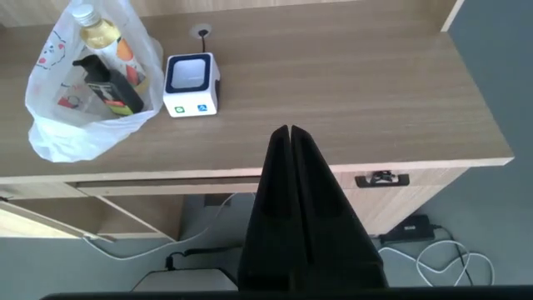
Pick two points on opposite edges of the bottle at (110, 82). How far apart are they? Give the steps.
Real size: about 6.2 cm
Edge pixels: (97, 95), (120, 73)
Size in the image = sqrt((120 - 97)^2 + (95 - 73)^2) = 32 px
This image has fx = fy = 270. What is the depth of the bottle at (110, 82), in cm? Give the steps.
Depth = focal length * real size / size in the image = 270 * 6.2 / 32 = 52.3 cm
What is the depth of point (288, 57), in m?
0.619
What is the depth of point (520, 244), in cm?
106.3
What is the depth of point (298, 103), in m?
0.544
